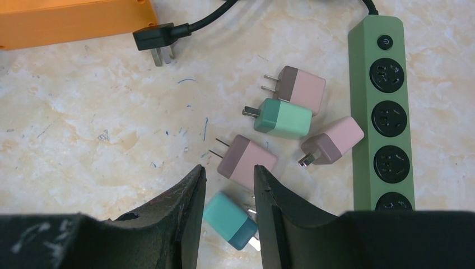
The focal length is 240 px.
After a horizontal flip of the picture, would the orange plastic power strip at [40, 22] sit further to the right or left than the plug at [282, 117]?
Right.
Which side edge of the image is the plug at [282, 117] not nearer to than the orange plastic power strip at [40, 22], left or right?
Left.
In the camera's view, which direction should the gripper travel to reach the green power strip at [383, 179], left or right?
Right.
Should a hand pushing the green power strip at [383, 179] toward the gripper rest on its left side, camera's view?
No.
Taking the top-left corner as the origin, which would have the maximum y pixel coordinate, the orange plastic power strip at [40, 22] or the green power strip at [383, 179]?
The green power strip.
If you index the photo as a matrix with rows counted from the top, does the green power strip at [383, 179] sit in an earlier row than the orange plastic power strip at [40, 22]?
No.
